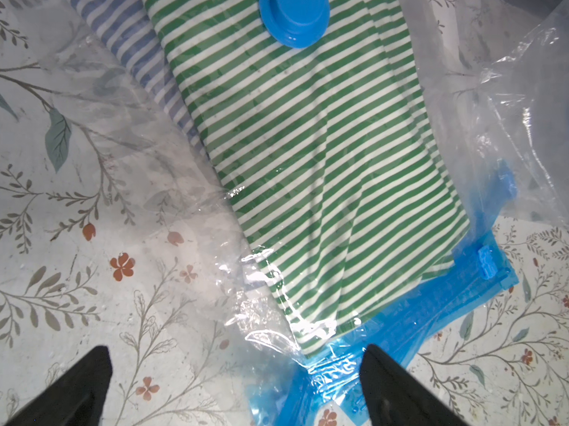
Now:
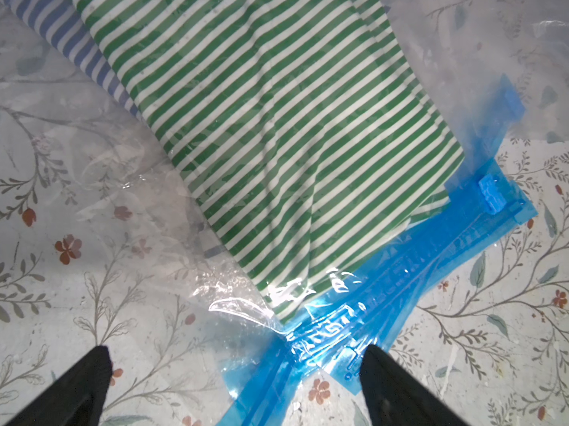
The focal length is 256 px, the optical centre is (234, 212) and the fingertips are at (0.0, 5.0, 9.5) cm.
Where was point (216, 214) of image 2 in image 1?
[265, 252]
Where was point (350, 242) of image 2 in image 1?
[373, 292]
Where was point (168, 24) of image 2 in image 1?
[243, 76]
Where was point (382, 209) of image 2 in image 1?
[401, 265]
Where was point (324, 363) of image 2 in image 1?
[337, 397]
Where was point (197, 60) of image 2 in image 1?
[265, 113]
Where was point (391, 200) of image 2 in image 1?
[409, 258]
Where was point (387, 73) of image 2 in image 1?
[420, 149]
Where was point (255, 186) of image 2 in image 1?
[301, 232]
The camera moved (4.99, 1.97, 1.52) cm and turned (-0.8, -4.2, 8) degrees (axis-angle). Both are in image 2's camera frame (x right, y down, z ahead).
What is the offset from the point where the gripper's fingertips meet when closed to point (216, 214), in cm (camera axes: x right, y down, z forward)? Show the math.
Same point in image 1: (265, 252)
Lens distortion: small
Corrected for the turn = (265, 252) rotated by (0.8, 4.2, -8) degrees = (289, 243)
Disparity in x = 289 - 216 = 73 px
Pixels from centre = 289 - 234 = 55 px
Depth = (focal length * move right - pixels from centre * move ahead) / disparity = (256 * 4.99 - 55 * 1.52) / 73 = (1277.44 - 83.6) / 73 = 1193.84 / 73 = 16.4 cm
Right of the camera = (x - centre x) * depth / focal length = (216 - 234) * 16.4 / 256 = -1.2 cm
Down from the camera = (y - centre y) * depth / focal length = (214 - 212) * 16.4 / 256 = 0.1 cm
From the fingertips = (right, down, depth) - fingertips = (-1.2, 0.1, 16.4) - (0.0, 5.0, 9.5) = (-1.2, -4.9, 6.9) cm
Between the fingers? no
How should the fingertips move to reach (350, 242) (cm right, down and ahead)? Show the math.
Same point in image 1: (373, 292)
Lens distortion: small
Corrected for the turn = (373, 292) rotated by (0.8, 4.2, -8) degrees = (408, 269)
Disparity in x = 408 - 350 = 58 px
Pixels from centre = 408 - 234 = 174 px
Depth = (focal length * move right - pixels from centre * move ahead) / disparity = (256 * 4.99 - 174 * 1.52) / 58 = (1277.44 - 264.48) / 58 = 1012.96 / 58 = 17.5 cm
Right of the camera: about 8.0 cm
Down from the camera: about 1.9 cm
From the fingertips = (right, down, depth) - fingertips = (8.0, 1.9, 17.5) - (0.0, 5.0, 9.5) = (8.0, -3.1, 8.0) cm
Between the fingers? no
